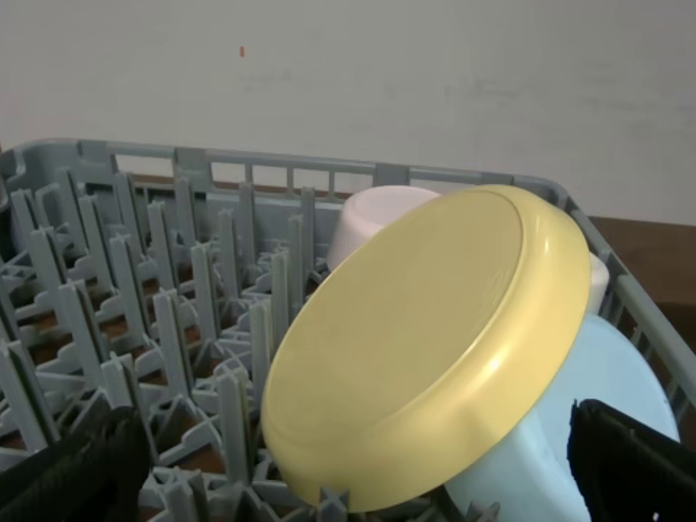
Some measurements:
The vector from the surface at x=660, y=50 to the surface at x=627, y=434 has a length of 57.9 centimetres.
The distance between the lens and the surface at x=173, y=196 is 44.6 centimetres.
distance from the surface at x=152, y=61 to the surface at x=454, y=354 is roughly 55.3 centimetres
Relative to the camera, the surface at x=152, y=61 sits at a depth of 56.4 centimetres.
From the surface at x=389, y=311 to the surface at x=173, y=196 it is 30.4 centimetres.
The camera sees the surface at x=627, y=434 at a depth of 7.5 centimetres.
